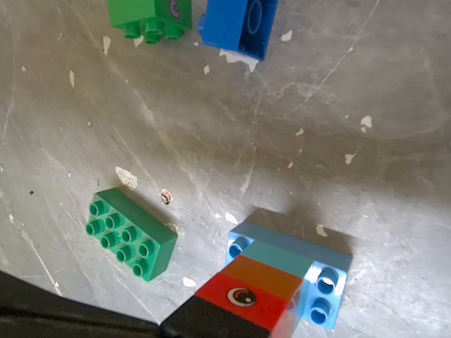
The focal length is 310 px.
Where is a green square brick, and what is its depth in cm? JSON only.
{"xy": [148, 4], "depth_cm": 14.4}
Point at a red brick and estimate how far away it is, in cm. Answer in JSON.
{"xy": [243, 301], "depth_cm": 10.7}
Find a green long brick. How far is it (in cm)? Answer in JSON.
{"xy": [130, 233], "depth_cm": 19.7}
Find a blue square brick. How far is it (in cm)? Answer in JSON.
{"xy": [240, 6], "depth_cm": 12.5}
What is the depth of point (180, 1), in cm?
15.8
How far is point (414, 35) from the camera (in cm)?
12.4
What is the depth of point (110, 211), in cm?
20.8
